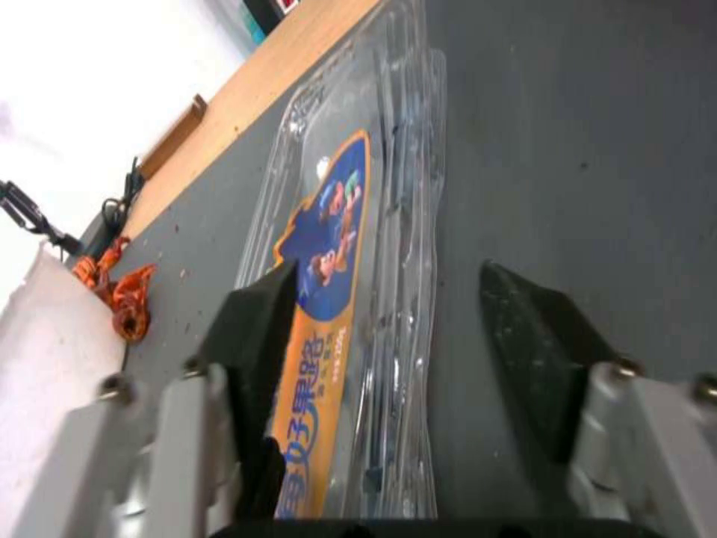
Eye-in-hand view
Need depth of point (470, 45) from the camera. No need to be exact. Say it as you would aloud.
two hundred seventeen millimetres

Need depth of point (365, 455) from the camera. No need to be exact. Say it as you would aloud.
one hundred thirty-four millimetres

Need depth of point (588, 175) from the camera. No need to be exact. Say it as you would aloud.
one hundred thirty-three millimetres

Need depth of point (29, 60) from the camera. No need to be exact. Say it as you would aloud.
five hundred seventy-five millimetres

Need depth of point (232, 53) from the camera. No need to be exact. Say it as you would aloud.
six hundred ninety-nine millimetres

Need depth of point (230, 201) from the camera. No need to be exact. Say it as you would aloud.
three hundred forty-two millimetres

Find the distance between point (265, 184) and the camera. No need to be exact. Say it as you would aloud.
three hundred eight millimetres

